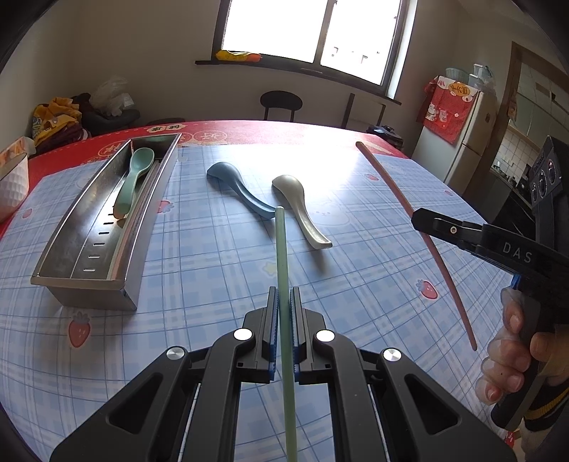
more distant: the blue checked cloth @ (213, 256) or the fridge @ (459, 142) = the fridge
the green spoon @ (133, 181) camera depth = 203 millimeters
estimated depth of the dark chair @ (281, 103) = 1098 millimeters
the blue spoon @ (231, 181) / the blue checked cloth @ (213, 256) distance = 112 millimeters
additional distance pixel (143, 92) beyond the white spoon @ (302, 210) = 565 millimeters
nearer of pixel (185, 317) and the blue spoon @ (231, 181) = pixel (185, 317)
more remote of pixel (336, 203) and pixel (251, 419) = pixel (336, 203)
